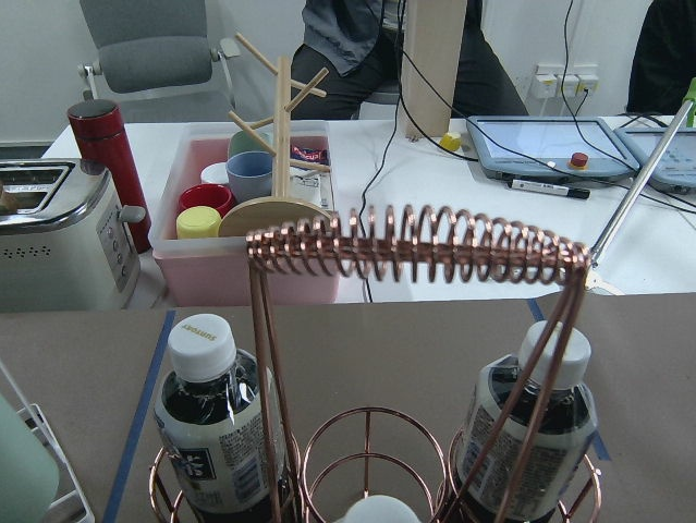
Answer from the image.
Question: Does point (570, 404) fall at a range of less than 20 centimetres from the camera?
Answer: No

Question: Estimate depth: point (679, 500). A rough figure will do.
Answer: Roughly 40 centimetres.

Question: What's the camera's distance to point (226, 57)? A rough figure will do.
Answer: 191 centimetres from the camera.

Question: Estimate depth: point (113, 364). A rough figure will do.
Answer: 49 centimetres from the camera.

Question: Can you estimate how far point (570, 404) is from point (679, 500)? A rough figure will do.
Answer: About 24 centimetres, straight-line.

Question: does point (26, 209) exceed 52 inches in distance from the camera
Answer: No

